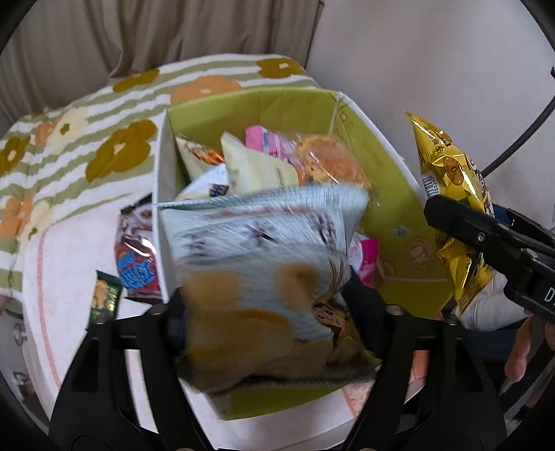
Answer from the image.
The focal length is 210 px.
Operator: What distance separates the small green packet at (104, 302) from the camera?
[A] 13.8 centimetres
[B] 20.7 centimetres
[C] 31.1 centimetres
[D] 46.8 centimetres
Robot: B
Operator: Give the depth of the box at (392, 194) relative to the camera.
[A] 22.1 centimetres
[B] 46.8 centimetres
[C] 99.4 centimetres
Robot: A
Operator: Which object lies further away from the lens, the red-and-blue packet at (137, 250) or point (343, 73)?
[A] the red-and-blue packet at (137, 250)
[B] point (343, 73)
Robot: B
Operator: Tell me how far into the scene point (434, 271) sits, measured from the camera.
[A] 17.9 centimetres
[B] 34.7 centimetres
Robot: A
